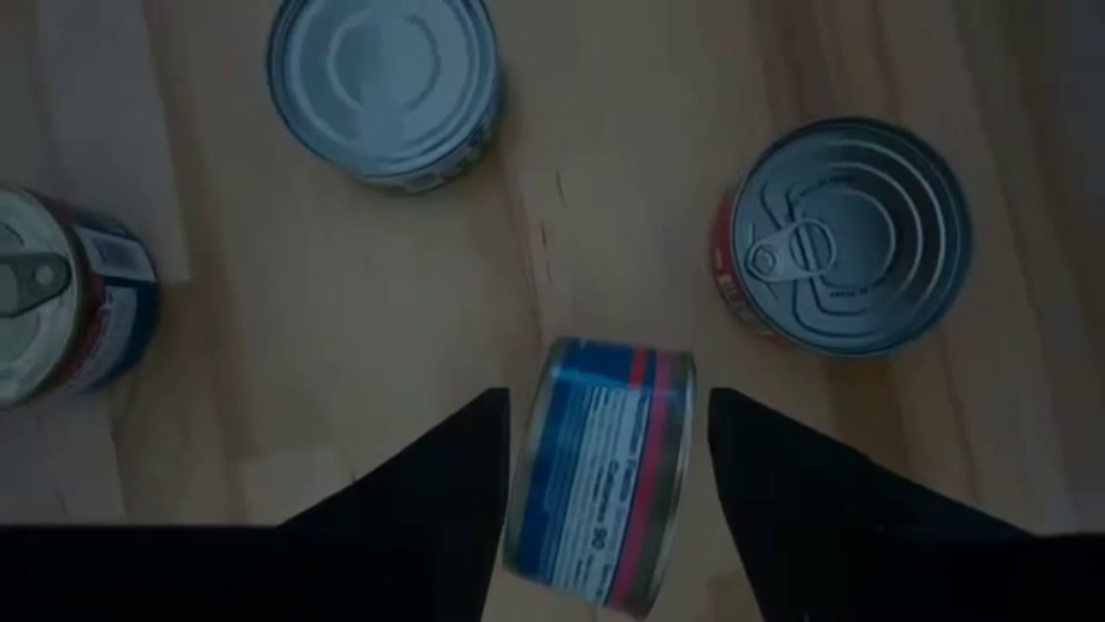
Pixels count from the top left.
Someone sharing the camera's viewpoint is told to glance toward the tin @ [385, 80]. With 12 o'clock straight ahead, should they glance nearer 9 o'clock or 3 o'clock?

9 o'clock.

Which vertical rule-of-thirds line is the tin @ [385, 80] nearer to: right or left?

Left.

